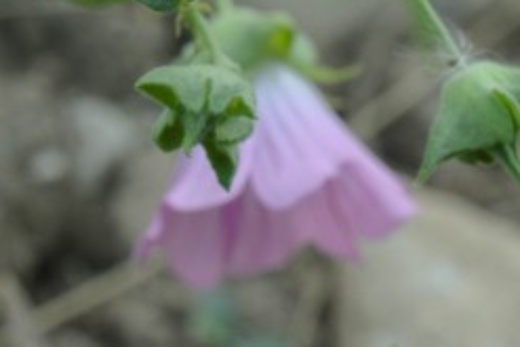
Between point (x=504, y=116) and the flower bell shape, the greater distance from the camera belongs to the flower bell shape.
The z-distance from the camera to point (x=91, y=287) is 520 mm.
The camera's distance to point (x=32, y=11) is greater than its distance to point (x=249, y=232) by 193 mm.
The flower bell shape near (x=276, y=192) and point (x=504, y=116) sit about 54 mm from each other.
